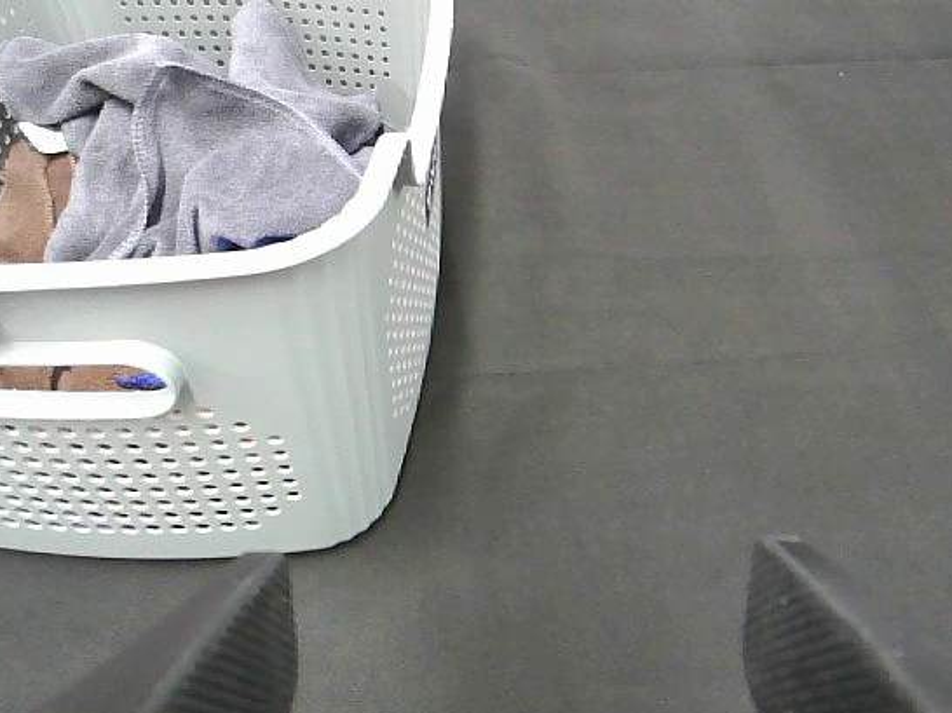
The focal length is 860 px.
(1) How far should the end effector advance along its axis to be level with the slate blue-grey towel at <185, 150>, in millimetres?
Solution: 358 millimetres
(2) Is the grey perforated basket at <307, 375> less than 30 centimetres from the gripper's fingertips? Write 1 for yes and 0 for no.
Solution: 1
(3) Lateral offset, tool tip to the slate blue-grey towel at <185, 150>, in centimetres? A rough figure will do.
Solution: left 16 centimetres
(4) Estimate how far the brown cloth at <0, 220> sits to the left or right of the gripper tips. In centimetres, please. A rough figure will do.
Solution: left 26 centimetres
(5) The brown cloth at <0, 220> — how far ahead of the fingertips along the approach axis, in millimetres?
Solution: 351 millimetres
